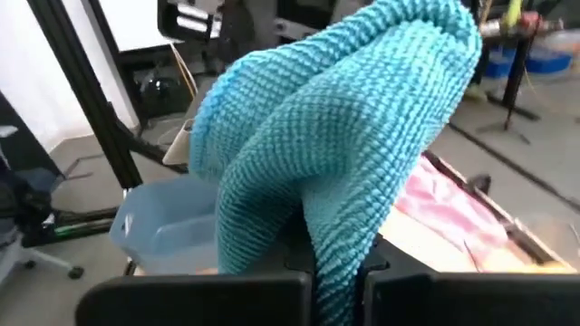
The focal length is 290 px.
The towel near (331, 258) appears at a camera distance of 0.07 metres.
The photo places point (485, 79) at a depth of 3.55 metres.
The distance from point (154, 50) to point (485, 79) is 3.83 metres.
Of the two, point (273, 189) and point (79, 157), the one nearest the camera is point (273, 189).
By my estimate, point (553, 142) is 2.38 metres from the camera.
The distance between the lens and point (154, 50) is 3.07 metres.
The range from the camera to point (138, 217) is 0.60 metres.
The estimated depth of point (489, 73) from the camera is 3.45 metres.
